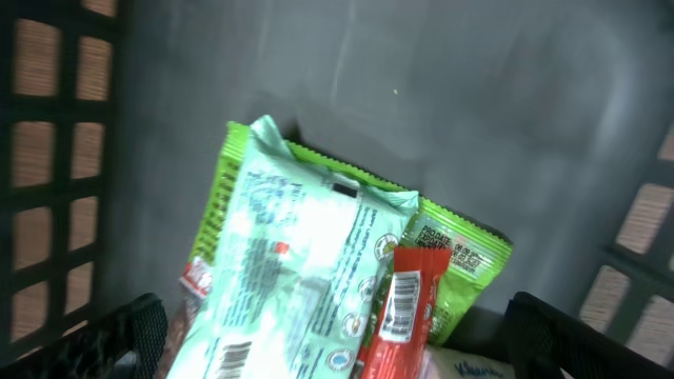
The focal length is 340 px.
With the gripper not moving, is it right or left that the barcode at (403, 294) must go in the image to align with it? Answer: left
If the gripper kept going straight, would its path pass within 3 centimetres of the pale green wipes packet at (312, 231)? Answer yes or no. Answer: yes
